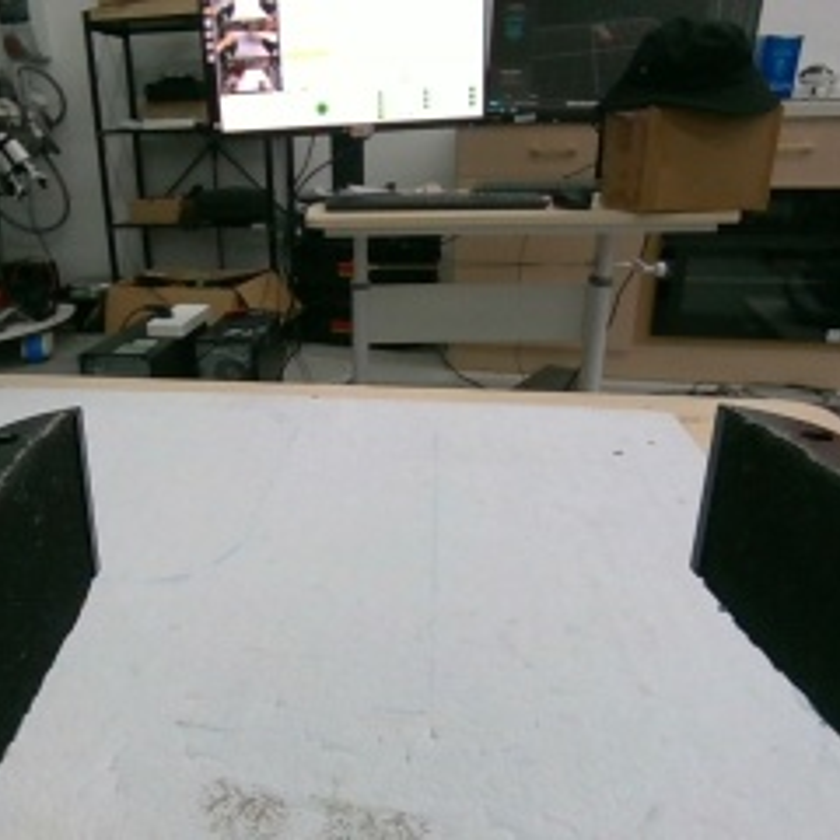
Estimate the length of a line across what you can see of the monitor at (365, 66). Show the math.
Real size ≈ 60.3 cm
Endpoints: (208, 66), (481, 66)
Size in pixels = 481 − 208 = 273 px
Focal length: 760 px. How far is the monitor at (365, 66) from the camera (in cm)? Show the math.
Depth = focal length × real size ÷ size in pixels = 760 × 60.3 ÷ 273 = 167.9 cm
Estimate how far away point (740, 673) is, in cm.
21.2
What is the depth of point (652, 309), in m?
2.51
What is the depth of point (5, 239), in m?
3.40
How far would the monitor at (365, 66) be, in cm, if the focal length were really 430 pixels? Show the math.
Depth = focal length × real size ÷ size in pixels = 430 × 60.3 ÷ 273 = 95.0 cm
